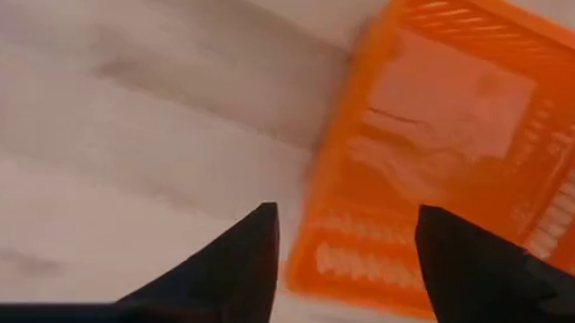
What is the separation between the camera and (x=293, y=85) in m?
0.175

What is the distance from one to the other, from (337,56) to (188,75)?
6.3cm

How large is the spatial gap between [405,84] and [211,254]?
0.437 ft

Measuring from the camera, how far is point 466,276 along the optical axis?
78 mm

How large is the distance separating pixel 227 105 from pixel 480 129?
0.121 meters

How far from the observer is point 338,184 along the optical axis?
0.196 metres

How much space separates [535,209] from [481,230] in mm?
155

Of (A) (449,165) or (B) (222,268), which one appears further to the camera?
(A) (449,165)

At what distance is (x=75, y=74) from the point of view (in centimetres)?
16.5

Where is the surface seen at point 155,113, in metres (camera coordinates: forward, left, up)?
(0.175, 0.055, 0.020)

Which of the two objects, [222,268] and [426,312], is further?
[426,312]

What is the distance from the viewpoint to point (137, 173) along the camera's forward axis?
0.185 m

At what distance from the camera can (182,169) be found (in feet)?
0.612

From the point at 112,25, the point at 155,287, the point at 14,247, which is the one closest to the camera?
the point at 155,287

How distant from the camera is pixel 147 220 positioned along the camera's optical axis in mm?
196

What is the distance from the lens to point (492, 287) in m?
0.068

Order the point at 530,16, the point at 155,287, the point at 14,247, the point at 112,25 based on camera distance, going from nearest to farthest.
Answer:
the point at 155,287, the point at 530,16, the point at 112,25, the point at 14,247

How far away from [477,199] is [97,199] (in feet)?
0.609

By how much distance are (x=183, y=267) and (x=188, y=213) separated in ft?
0.419

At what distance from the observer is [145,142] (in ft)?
0.589

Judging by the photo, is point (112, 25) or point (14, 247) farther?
point (14, 247)

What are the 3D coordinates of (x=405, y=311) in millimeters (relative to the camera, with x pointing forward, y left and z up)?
(159, -46, -59)

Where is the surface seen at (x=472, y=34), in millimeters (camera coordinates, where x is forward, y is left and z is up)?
(154, -73, 50)
